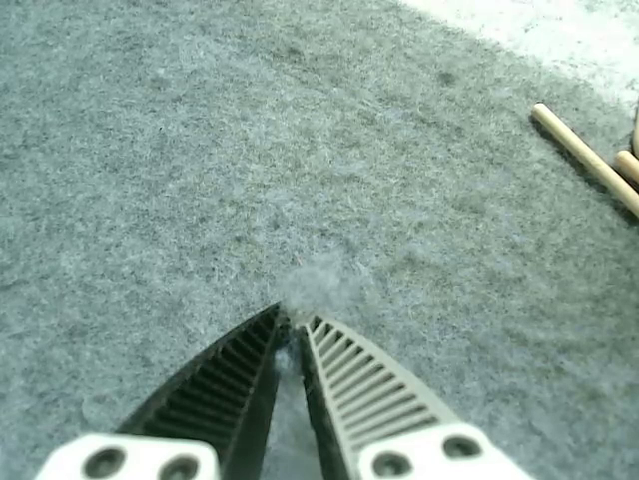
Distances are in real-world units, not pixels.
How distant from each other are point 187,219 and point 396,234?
0.081 meters

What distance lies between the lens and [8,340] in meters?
0.158

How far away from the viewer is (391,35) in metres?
0.204

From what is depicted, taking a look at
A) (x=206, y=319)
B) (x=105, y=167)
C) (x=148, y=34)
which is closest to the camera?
(x=206, y=319)

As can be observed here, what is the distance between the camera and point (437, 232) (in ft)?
0.565

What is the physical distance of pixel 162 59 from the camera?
199 mm

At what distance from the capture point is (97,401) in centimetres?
15.2

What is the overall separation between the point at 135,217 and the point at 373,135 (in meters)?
0.100

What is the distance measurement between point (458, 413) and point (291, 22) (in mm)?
177

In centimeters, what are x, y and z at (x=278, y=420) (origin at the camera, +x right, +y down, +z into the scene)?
(-1.4, 5.9, 14.7)

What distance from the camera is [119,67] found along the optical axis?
19.8 cm

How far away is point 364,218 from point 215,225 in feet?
0.189

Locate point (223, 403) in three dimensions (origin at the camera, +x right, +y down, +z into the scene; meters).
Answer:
(-0.019, 0.033, 0.091)

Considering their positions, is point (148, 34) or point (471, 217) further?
point (148, 34)

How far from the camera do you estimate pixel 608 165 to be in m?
0.183

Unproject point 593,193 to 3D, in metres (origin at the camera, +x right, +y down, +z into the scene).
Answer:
(0.108, -0.018, 0.179)

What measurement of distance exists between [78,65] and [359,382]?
18.6 centimetres

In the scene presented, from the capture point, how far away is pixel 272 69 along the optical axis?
7.78 inches

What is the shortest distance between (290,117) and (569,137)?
0.114 meters

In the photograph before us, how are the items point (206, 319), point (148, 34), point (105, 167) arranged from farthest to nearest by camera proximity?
1. point (148, 34)
2. point (105, 167)
3. point (206, 319)

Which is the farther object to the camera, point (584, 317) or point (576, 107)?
point (576, 107)

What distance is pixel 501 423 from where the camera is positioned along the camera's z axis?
150 mm

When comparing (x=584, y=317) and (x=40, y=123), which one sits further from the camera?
(x=40, y=123)
